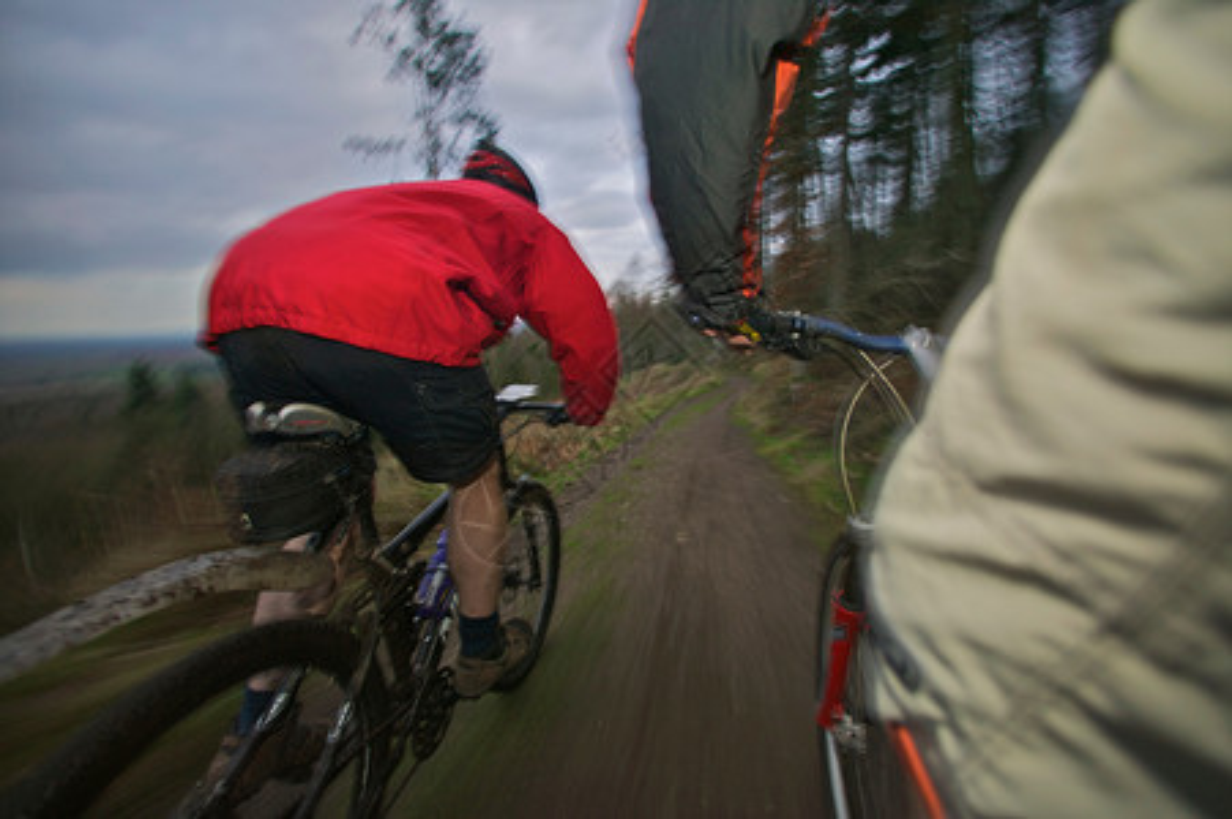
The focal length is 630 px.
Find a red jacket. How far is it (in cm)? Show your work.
Position in the image: (422, 279)
Edges: (230, 252), (607, 312)
Apparent span = √((607 - 230)² + (312 - 252)²) = 382 px
Physical span ≈ 79.3 cm
Depth = focal length × physical span / apparent span = 630 × 79.3 / 382 = 130.8 cm
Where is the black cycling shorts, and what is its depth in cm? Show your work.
Position in the image: (372, 397)
Edges: (219, 342), (498, 440)
Apparent span = √((498 - 219)² + (440 - 342)²) = 296 px
Physical span ≈ 60.7 cm
Depth = focal length × physical span / apparent span = 630 × 60.7 / 296 = 129.2 cm
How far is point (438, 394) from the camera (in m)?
1.325
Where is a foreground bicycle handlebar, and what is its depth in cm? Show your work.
Position in the image: (845, 337)
Edges: (758, 328), (941, 350)
Apparent span = √((941 - 758)² + (350 - 328)²) = 184 px
Physical span ≈ 35.8 cm
Depth = focal length × physical span / apparent span = 630 × 35.8 / 184 = 122.6 cm
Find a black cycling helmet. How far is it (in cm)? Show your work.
Position in the image: (498, 170)
Edges: (471, 154), (536, 195)
Apparent span = √((536 - 471)² + (195 - 154)²) = 77 px
Physical span ≈ 20.7 cm
Depth = focal length × physical span / apparent span = 630 × 20.7 / 77 = 169.4 cm
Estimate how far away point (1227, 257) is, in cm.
42.3
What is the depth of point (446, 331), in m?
1.296
